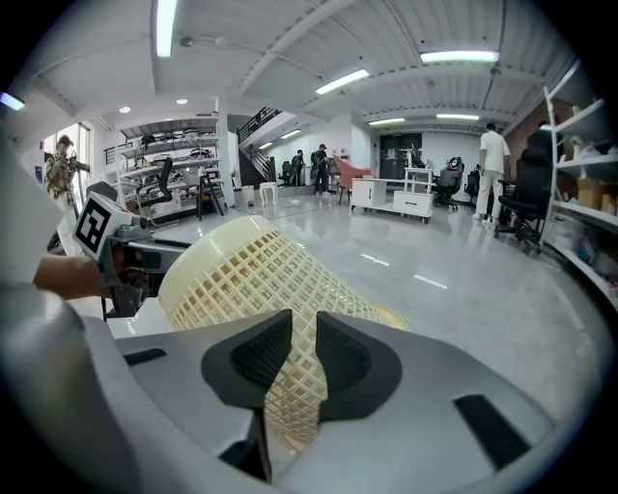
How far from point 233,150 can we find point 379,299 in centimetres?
618.4

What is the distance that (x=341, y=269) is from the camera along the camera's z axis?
65.2 centimetres

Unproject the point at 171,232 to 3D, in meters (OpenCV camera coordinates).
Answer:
(-1.675, -0.125, 1.449)

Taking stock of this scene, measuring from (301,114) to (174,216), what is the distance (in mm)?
4483

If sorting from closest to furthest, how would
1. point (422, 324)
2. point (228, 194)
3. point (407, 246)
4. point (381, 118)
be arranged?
point (422, 324) < point (407, 246) < point (228, 194) < point (381, 118)

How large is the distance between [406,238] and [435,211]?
75.97 inches

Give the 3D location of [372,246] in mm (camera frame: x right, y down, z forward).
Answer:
(422, 28, 874)

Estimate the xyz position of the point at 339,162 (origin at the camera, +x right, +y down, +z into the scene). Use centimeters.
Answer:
(58.5, -136.7, 229.5)

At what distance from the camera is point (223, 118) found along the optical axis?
2.400 metres

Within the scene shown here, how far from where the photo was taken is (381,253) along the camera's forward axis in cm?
78.3

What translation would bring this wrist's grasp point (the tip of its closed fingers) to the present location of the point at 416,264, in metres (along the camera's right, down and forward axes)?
(0.581, 0.065, 0.536)

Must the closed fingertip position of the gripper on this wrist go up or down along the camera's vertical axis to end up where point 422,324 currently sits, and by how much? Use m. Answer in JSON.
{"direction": "down", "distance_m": 0.200}

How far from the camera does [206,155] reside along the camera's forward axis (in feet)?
7.561

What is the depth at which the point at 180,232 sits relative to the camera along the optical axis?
141.6 cm

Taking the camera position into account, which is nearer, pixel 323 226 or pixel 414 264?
pixel 414 264

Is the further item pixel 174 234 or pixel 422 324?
pixel 174 234

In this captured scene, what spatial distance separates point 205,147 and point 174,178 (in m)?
0.981

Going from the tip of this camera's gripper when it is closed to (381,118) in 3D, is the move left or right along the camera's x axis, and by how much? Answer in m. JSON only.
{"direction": "right", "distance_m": 2.606}

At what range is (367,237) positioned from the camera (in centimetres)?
101.6

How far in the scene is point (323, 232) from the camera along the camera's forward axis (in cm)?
116.3

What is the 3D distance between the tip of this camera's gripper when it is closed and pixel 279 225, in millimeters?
1328

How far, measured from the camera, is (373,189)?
5.377ft

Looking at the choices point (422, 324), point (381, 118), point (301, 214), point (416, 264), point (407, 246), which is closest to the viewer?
point (422, 324)

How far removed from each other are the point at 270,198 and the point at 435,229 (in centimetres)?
265.6

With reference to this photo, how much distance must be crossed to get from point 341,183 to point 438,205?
2639 millimetres

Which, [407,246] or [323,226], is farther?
[323,226]

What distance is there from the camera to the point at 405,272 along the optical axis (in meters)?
0.594
